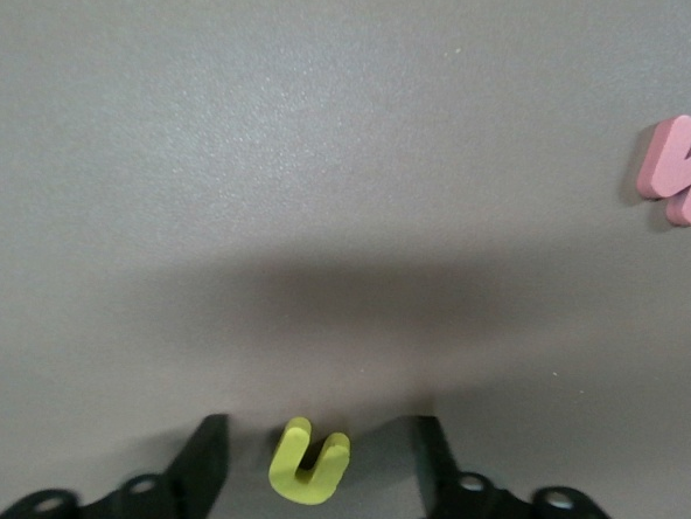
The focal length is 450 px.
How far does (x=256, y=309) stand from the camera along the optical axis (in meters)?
0.149

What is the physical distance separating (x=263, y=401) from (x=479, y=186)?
0.332 feet

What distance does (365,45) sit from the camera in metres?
0.142

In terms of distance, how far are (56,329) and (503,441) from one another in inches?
6.15

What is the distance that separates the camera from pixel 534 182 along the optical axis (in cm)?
14.8

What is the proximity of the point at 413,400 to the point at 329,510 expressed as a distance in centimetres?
4.9

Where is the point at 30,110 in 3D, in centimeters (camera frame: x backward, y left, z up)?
(-14.0, 9.8, 4.6)

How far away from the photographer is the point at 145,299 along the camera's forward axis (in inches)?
5.80

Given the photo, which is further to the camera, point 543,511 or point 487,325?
point 487,325

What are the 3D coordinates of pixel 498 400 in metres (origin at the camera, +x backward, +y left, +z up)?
(-0.156, -0.053, -0.049)

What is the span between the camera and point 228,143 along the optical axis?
0.143 metres

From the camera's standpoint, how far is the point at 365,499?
158 mm

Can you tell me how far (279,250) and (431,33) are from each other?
0.084 metres

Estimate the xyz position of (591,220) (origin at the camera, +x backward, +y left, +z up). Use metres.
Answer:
(-0.150, -0.082, 0.013)

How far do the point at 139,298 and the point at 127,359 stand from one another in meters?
0.021

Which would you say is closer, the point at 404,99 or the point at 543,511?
the point at 543,511

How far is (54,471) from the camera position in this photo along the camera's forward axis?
0.152 metres

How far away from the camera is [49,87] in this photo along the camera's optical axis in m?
0.140

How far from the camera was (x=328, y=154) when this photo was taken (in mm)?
145

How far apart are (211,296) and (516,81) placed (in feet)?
0.395
